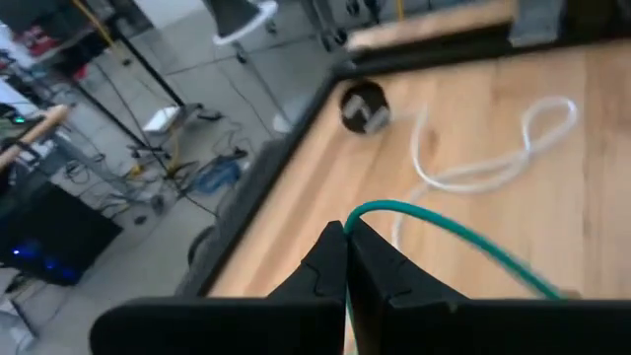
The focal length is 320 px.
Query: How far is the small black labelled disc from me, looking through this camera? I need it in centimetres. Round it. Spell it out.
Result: forty-three centimetres
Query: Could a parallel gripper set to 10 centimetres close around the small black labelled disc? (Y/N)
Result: Y
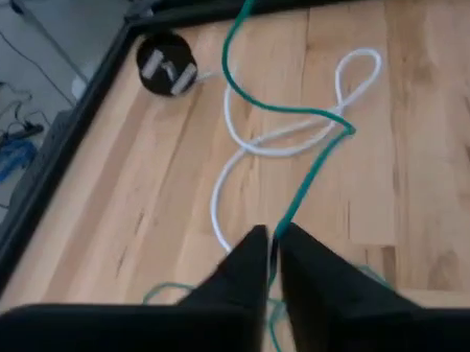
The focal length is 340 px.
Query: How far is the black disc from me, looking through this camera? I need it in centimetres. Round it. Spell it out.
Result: thirty-eight centimetres
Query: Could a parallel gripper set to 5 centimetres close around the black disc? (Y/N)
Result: N
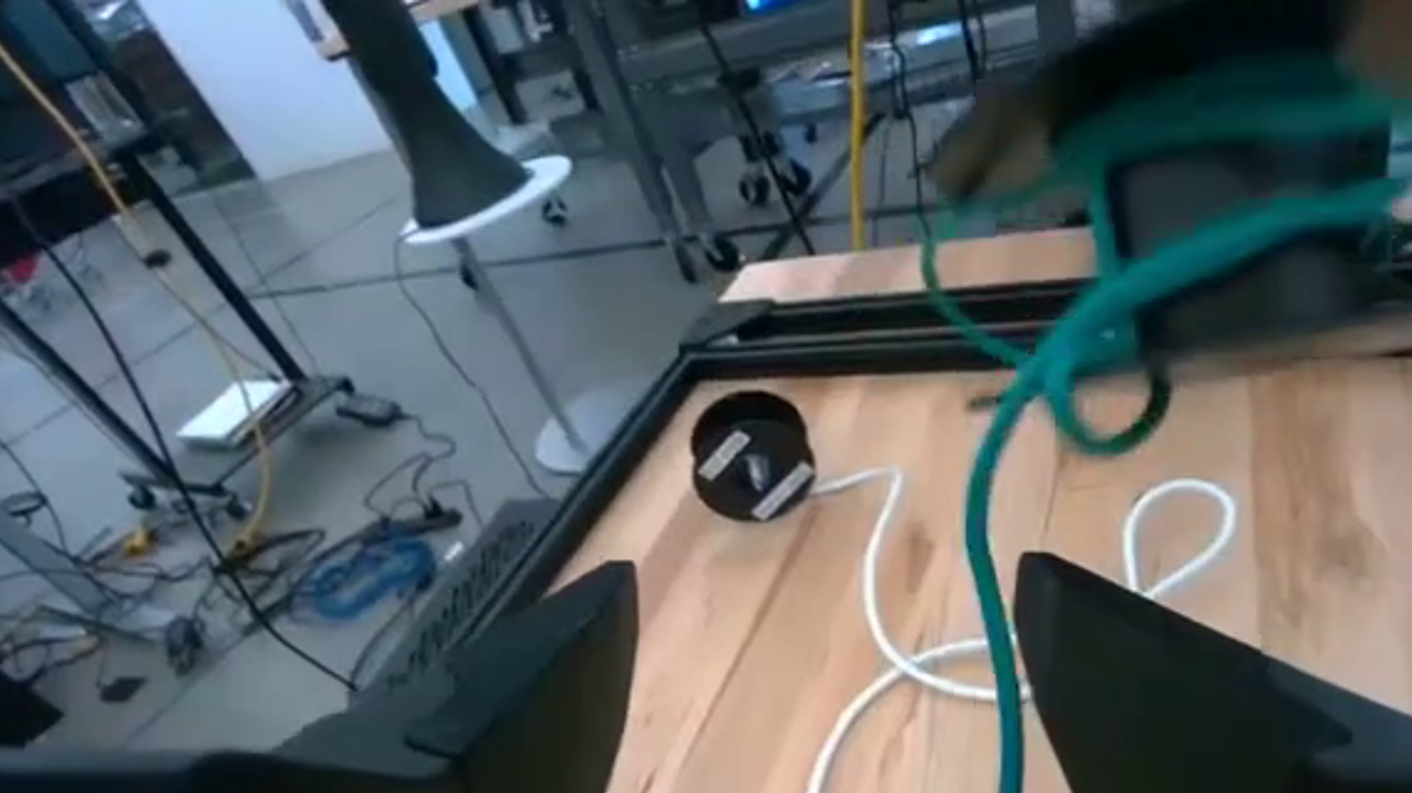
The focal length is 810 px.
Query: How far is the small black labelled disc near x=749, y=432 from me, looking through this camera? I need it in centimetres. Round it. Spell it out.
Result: forty-three centimetres
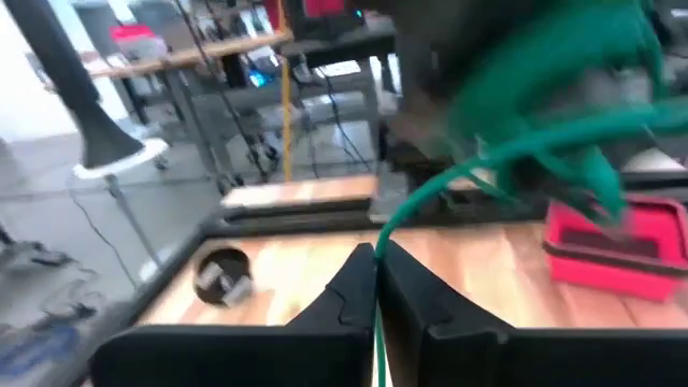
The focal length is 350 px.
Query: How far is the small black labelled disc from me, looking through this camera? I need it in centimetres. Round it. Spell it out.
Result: forty-two centimetres
